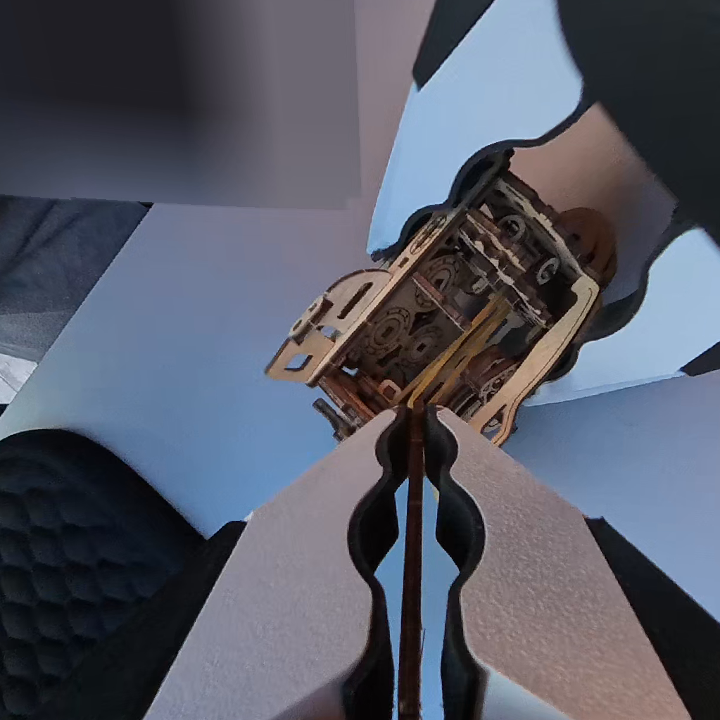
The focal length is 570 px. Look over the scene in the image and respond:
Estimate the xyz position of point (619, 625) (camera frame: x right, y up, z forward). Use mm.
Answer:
(35, -36, 67)

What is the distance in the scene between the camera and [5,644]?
0.242 m

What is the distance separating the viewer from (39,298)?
31.5 cm

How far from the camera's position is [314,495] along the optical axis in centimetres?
10.0

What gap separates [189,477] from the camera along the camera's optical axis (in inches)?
9.86

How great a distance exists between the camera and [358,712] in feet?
0.212

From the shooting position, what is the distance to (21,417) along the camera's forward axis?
278 mm

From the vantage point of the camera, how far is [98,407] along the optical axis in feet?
0.877

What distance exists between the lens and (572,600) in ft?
0.236

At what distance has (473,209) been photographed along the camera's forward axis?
0.157m
